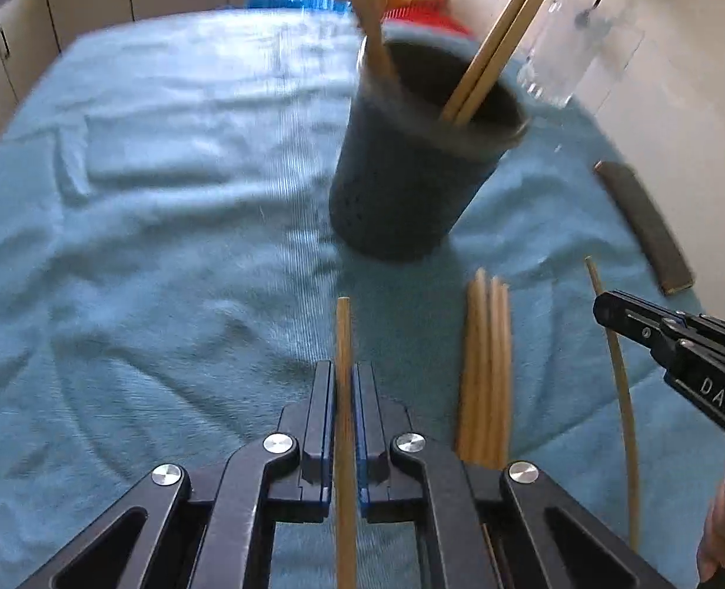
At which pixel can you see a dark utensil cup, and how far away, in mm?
(418, 175), 146 mm

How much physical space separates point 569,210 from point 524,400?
18.0 centimetres

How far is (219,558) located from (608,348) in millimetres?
263

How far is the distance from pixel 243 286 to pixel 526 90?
1.376ft

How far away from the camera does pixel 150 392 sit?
146mm

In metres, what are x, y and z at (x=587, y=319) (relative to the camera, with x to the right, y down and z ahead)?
(0.160, 0.020, 0.222)

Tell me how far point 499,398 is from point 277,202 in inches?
6.69

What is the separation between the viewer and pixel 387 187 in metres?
0.159

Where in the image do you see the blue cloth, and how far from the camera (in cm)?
(142,239), 17.9 cm

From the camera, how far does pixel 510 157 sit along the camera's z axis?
0.285 metres

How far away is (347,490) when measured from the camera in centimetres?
11.6

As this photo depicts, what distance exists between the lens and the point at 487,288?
0.697 feet

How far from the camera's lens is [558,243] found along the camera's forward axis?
248 millimetres

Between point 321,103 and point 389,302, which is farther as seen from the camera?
point 321,103

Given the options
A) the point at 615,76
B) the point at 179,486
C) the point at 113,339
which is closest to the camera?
the point at 179,486

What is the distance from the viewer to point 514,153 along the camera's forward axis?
289 mm

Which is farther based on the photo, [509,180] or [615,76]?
[615,76]

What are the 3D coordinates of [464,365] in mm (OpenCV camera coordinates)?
(54, 38, 185)

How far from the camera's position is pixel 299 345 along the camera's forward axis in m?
0.174
